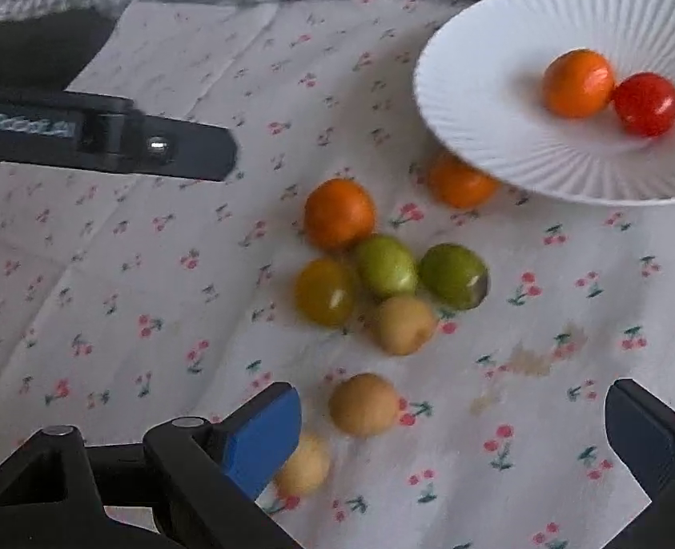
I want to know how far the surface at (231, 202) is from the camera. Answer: about 35.9 cm
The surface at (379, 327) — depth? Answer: about 25.8 cm
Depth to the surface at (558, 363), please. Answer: about 23.9 cm
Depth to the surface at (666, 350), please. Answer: about 22.4 cm
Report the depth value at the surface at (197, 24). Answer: about 52.0 cm
